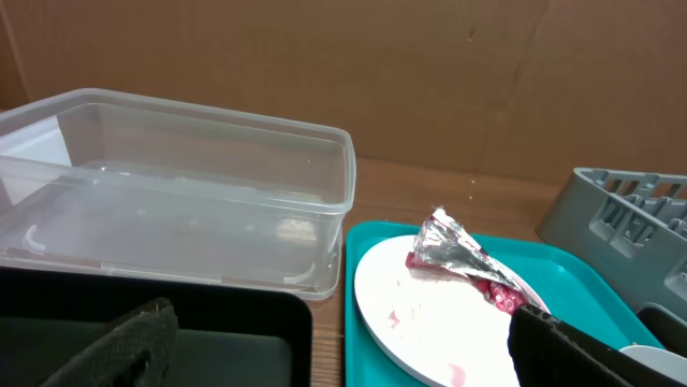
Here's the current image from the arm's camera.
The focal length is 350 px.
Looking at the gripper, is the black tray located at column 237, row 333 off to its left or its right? Confirmed: left.
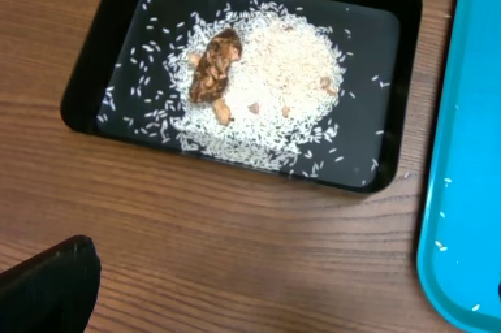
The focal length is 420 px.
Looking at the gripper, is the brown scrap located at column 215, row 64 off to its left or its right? Confirmed: left.
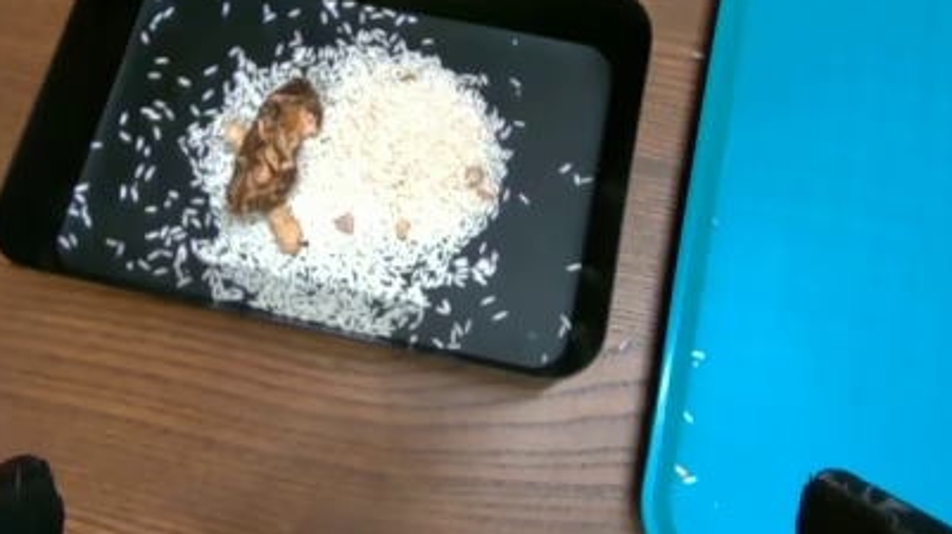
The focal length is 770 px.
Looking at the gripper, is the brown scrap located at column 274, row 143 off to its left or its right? Confirmed: left.
